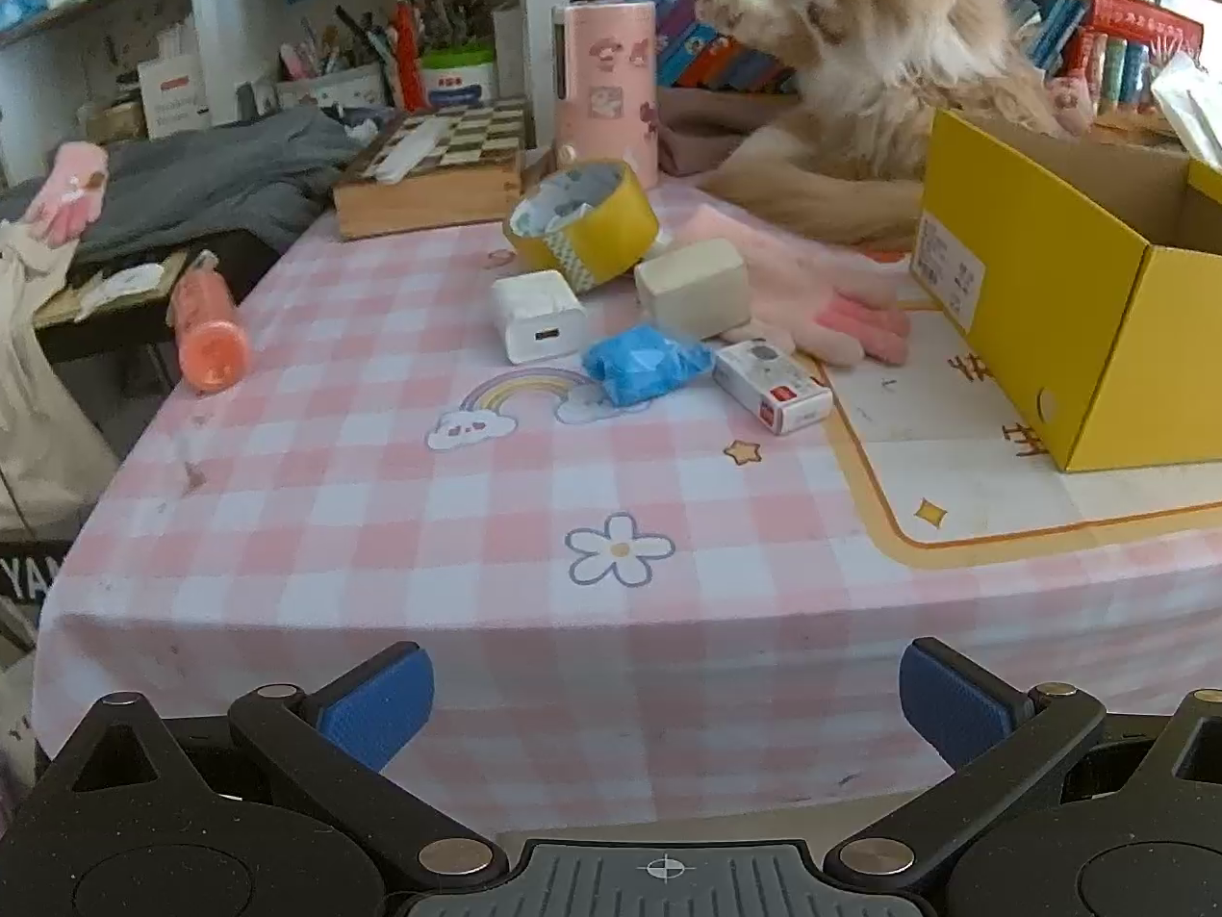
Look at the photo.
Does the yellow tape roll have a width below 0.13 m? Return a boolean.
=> true
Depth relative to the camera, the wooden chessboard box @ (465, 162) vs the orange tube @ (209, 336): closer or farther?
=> farther
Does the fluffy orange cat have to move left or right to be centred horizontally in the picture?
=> left
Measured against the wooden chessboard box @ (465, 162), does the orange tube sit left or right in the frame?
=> left
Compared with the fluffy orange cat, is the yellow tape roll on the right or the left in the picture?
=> left
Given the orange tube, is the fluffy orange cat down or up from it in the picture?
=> up
